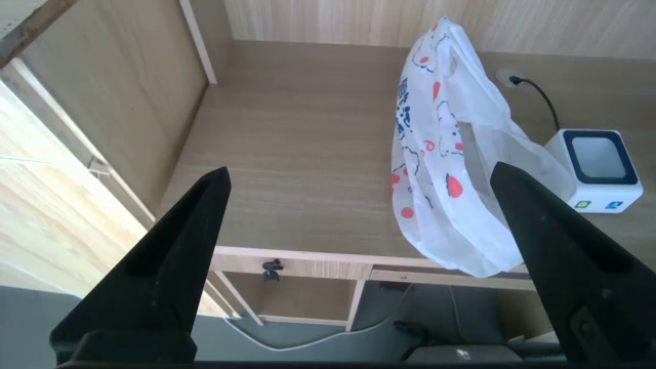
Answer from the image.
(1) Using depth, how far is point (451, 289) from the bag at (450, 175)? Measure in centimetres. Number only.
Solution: 82.7
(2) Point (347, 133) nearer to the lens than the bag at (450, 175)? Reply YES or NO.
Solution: NO
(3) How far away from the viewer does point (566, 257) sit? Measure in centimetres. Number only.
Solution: 8.9
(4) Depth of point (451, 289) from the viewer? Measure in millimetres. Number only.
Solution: 1090
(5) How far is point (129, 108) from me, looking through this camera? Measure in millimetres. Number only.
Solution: 423
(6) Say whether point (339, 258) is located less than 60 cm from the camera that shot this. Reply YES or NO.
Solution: YES
